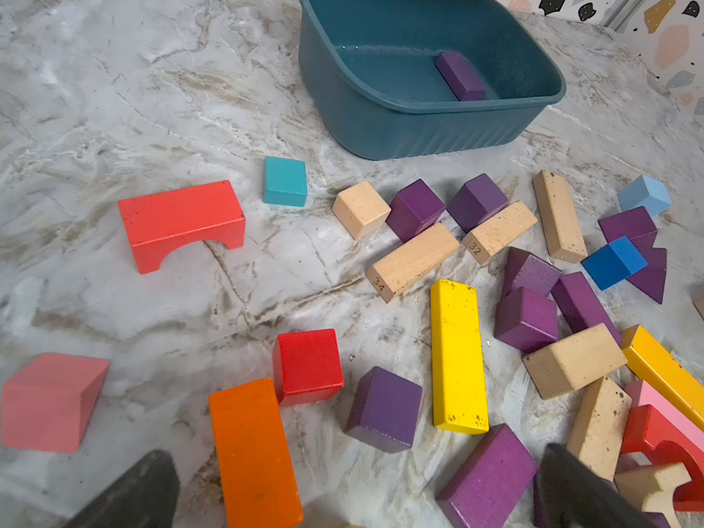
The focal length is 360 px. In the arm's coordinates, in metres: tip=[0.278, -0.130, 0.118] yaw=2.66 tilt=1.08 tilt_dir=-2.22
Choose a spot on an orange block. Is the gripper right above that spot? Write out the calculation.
Orange block: at (258, 480)
Where the gripper would land: (294, 485)
Gap right in the image ≈ -0.019 m
Gap up in the image ≈ 0.000 m
Image right, in the arm's axes = (cos(yaw), sin(yaw)) = (cos(2.66), sin(2.66)) = (-0.886, 0.463)
Image up, in the arm's axes = (-sin(yaw), cos(yaw)) = (-0.463, -0.886)
Move = gap right · image right + gap up · image up = -0.019 · (-0.886, 0.463) + 0.000 · (-0.463, -0.886) = (0.017, -0.009) m
Goal = tip + move = (0.278, -0.130) + (0.017, -0.009) = (0.295, -0.139) m
Length of the move = √(0.017² + (-0.009)²) = 0.019 m
Lined up (within 0.02 m)? 0.019 < 0.02, so yes
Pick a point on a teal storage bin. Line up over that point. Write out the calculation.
Teal storage bin: at (380, 21)
Where the gripper would land: (294, 485)
Gap right in the image ≈ 0.042 m
Gap up in the image ≈ 0.372 m
Image right, in the arm's axes = (cos(yaw), sin(yaw)) = (cos(2.66), sin(2.66)) = (-0.886, 0.463)
Image up, in the arm's axes = (-sin(yaw), cos(yaw)) = (-0.463, -0.886)
Move = gap right · image right + gap up · image up = 0.042 · (-0.886, 0.463) + 0.372 · (-0.463, -0.886) = (-0.209, -0.310) m
Goal = tip + move = (0.278, -0.130) + (-0.209, -0.310) = (0.069, -0.440) m
Length of the move = √((-0.209)² + (-0.310)²) = 0.374 m
Lined up to begin with (within 0.02 m)? 0.374 ≥ 0.02, so no
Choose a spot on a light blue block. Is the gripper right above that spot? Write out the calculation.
Light blue block: at (283, 171)
Where the gripper would land: (294, 485)
Gap right in the image ≈ -0.028 m
Gap up in the image ≈ 0.170 m
Image right, in the arm's axes = (cos(yaw), sin(yaw)) = (cos(2.66), sin(2.66)) = (-0.886, 0.463)
Image up, in the arm's axes = (-sin(yaw), cos(yaw)) = (-0.463, -0.886)
Move = gap right · image right + gap up · image up = -0.028 · (-0.886, 0.463) + 0.170 · (-0.463, -0.886) = (-0.054, -0.164) m
Goal = tip + move = (0.278, -0.130) + (-0.054, -0.164) = (0.224, -0.294) m
Length of the move = √((-0.054)² + (-0.164)²) = 0.173 m
Lined up (within 0.02 m)? 0.173 ≥ 0.02, so no
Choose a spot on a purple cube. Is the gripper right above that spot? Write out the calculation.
Purple cube: at (478, 500)
Where the gripper would land: (294, 485)
Gap right in the image ≈ 0.094 m
Gap up in the image ≈ -0.005 m
Image right, in the arm's axes = (cos(yaw), sin(yaw)) = (cos(2.66), sin(2.66)) = (-0.886, 0.463)
Image up, in the arm's axes = (-sin(yaw), cos(yaw)) = (-0.463, -0.886)
Move = gap right · image right + gap up · image up = 0.094 · (-0.886, 0.463) + (-0.005) · (-0.463, -0.886) = (-0.081, 0.048) m
Goal = tip + move = (0.278, -0.130) + (-0.081, 0.048) = (0.197, -0.082) m
Length of the move = √((-0.081)² + 0.048²) = 0.094 m
Lined up (within 0.02 m)? 0.094 ≥ 0.02, so no
